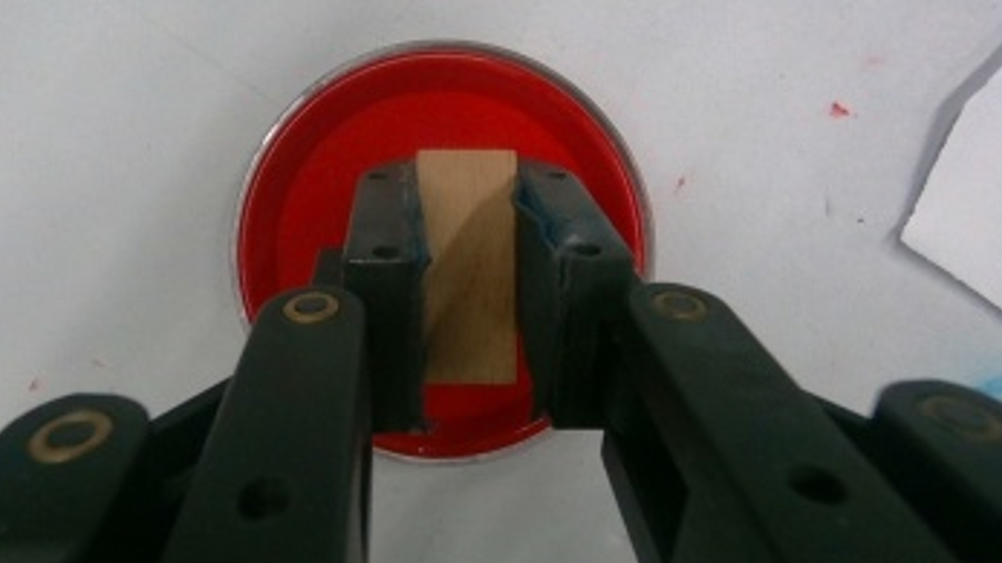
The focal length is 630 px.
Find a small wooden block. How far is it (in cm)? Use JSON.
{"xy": [466, 177], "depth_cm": 10.0}
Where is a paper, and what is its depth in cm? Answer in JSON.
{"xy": [977, 220], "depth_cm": 12.1}
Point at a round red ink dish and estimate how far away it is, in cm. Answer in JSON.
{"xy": [420, 96], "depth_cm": 11.8}
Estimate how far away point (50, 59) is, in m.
0.136
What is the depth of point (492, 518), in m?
0.132
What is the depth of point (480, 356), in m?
0.102
